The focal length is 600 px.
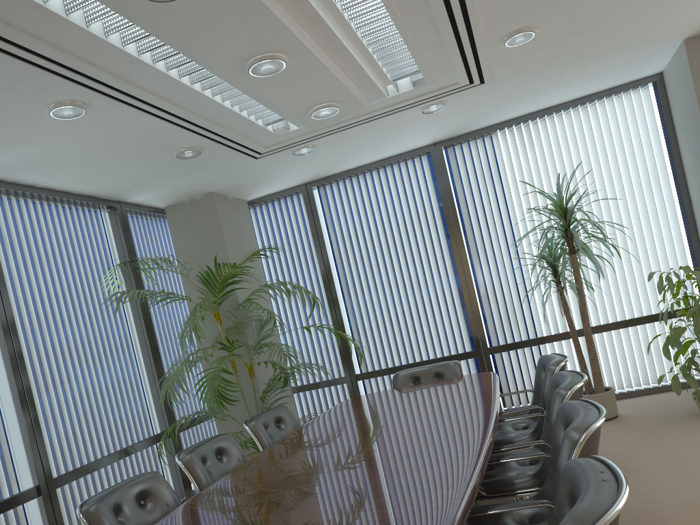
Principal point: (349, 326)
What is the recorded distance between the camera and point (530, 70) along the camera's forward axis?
4.85 meters

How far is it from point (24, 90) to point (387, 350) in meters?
4.50

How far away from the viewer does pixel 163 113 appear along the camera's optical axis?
3.97 metres

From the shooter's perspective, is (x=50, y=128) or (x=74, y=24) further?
(x=50, y=128)

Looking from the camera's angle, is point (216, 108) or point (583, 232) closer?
point (216, 108)

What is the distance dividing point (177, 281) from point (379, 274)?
2284mm

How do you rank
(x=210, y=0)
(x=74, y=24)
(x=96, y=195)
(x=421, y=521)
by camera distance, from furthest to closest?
(x=96, y=195) → (x=74, y=24) → (x=210, y=0) → (x=421, y=521)

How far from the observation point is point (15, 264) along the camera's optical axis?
4.68 meters

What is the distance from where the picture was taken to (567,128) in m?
6.16

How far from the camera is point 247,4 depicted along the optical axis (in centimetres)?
260

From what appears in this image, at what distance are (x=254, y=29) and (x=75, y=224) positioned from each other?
3321mm

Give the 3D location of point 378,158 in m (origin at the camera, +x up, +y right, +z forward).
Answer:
(1.82, 0.31, 6.55)

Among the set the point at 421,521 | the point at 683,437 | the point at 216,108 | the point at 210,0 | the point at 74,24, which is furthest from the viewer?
the point at 683,437

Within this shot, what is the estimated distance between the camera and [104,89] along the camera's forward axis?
3435mm

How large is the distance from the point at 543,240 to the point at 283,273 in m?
3.03

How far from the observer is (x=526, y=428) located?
431 centimetres

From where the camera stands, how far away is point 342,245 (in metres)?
6.91

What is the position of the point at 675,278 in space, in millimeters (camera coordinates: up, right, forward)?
(478, 3233, 5995)

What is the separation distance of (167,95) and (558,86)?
3.54m

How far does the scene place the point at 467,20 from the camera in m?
3.67

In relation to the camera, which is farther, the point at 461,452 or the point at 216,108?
the point at 216,108

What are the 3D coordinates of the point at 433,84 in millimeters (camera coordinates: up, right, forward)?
(1866, 645, 4645)

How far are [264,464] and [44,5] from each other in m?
2.43
